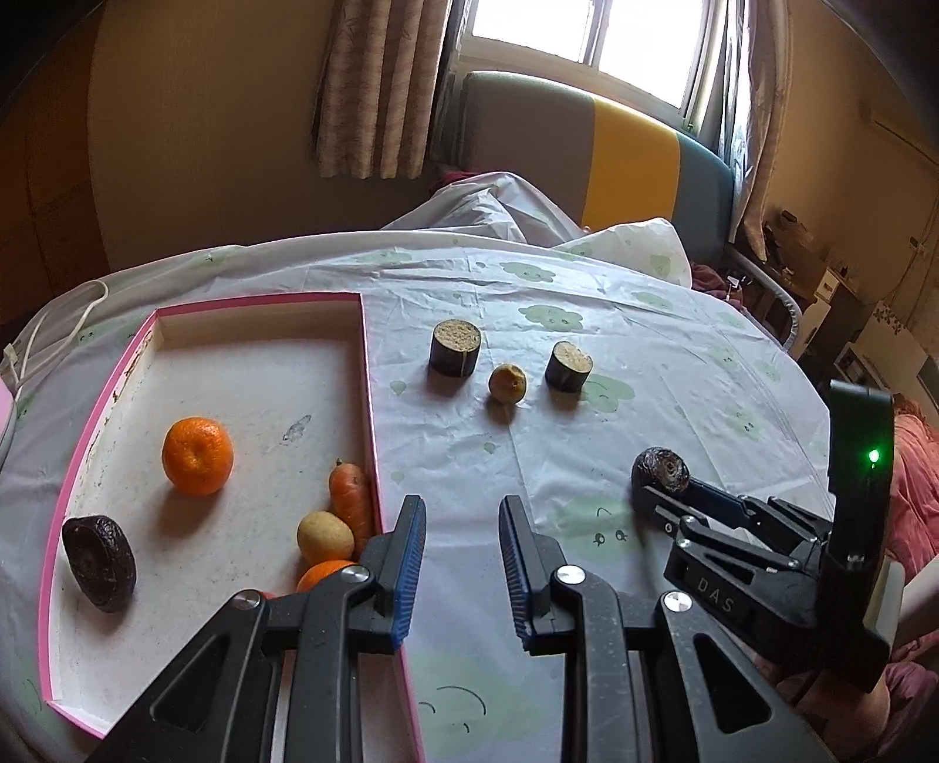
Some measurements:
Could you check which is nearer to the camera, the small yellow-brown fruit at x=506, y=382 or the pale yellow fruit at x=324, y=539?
the pale yellow fruit
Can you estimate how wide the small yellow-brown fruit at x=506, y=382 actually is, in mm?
25 millimetres
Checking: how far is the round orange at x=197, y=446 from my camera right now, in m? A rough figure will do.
0.14 metres
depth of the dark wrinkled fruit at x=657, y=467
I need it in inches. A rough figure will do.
8 inches
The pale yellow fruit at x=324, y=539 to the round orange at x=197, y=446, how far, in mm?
80 millimetres
